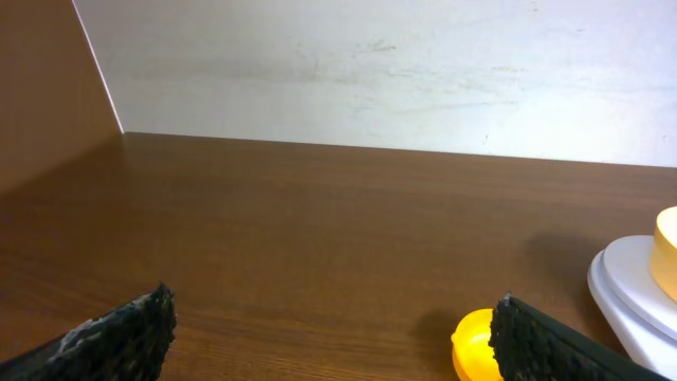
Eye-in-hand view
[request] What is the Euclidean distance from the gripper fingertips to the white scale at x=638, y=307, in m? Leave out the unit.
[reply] 0.297
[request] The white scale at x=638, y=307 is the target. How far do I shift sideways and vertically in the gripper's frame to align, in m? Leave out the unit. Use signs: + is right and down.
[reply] [0.235, 0.127]
